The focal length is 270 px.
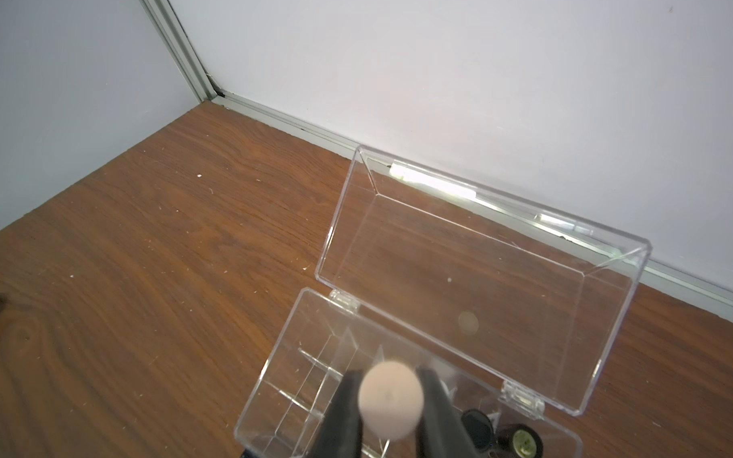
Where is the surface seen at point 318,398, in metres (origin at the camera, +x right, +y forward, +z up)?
(-0.043, 0.248, -0.144)

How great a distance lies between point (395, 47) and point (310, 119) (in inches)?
8.05

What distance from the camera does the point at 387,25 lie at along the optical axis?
0.281 m

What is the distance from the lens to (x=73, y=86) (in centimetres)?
41.3

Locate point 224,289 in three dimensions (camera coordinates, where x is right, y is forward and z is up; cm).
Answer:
(-16.4, 32.0, -6.5)

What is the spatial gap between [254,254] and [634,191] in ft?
1.362

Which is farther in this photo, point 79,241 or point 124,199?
point 124,199

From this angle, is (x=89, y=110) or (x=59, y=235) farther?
(x=89, y=110)

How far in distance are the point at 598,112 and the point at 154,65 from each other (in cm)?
64.1

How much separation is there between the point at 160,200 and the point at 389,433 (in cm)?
46.4

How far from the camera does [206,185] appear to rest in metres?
0.422

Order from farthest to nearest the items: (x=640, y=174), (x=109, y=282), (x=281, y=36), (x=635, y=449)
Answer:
(x=281, y=36) > (x=109, y=282) > (x=640, y=174) > (x=635, y=449)

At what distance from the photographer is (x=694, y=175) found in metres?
0.214

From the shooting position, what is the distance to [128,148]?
49.6 centimetres

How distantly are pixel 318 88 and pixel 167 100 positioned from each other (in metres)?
0.320

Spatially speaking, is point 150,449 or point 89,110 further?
point 89,110

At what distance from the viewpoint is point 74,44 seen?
1.307 ft

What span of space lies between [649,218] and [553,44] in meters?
0.190

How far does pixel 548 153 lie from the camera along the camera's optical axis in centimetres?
27.3

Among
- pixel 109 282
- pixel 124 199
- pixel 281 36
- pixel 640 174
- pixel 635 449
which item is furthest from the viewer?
pixel 124 199

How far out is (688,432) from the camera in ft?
0.699

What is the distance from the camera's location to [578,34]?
202 mm

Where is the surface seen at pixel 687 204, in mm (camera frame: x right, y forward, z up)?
(290, 231, 21)
